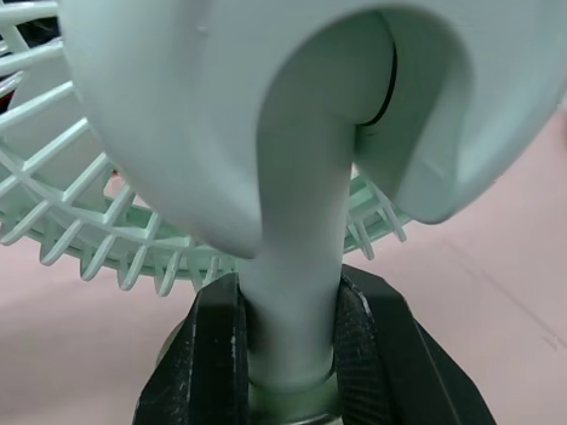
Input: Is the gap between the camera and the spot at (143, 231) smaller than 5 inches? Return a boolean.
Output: True
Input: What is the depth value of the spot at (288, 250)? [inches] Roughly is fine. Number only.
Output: 3
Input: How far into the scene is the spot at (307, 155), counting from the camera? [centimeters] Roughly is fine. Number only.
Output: 6
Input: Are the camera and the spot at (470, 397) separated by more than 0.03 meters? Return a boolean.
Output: True
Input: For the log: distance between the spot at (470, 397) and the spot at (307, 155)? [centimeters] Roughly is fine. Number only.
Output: 4
